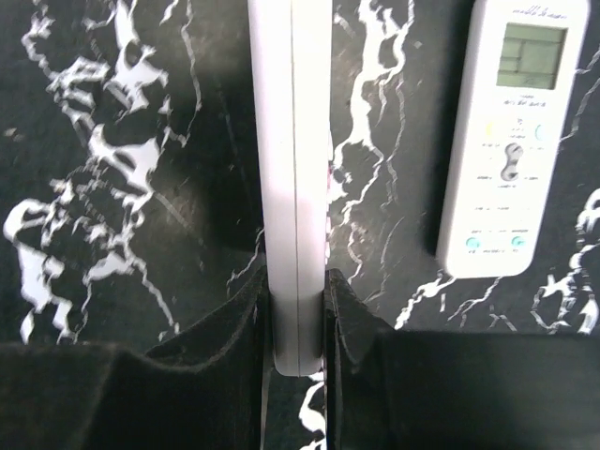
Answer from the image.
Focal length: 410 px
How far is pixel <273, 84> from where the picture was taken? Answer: Approximately 3.2 inches.
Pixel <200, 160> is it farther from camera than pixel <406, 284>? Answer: No.
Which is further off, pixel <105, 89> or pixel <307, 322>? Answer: Pixel <105, 89>.
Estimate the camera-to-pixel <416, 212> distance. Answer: Approximately 8.1 inches.
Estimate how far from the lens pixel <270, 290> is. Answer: Approximately 4.2 inches.
